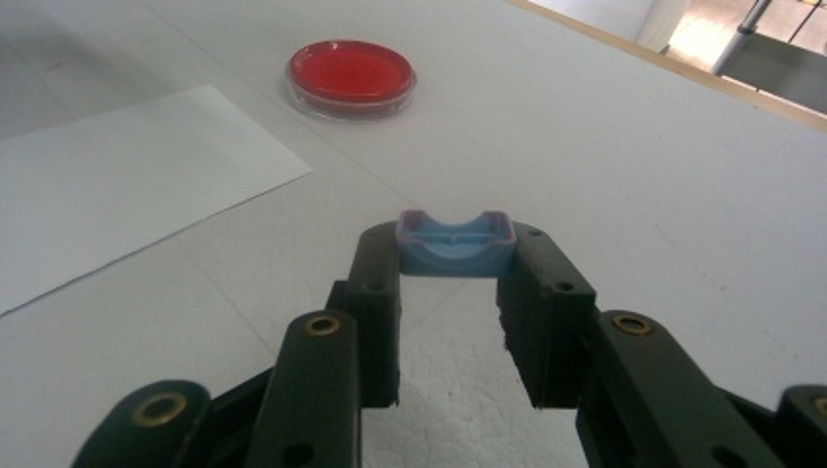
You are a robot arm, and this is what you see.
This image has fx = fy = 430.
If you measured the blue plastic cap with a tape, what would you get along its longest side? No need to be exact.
1 inch.
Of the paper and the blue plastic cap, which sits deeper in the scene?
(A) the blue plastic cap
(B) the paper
B
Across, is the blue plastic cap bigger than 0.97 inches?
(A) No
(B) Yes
A
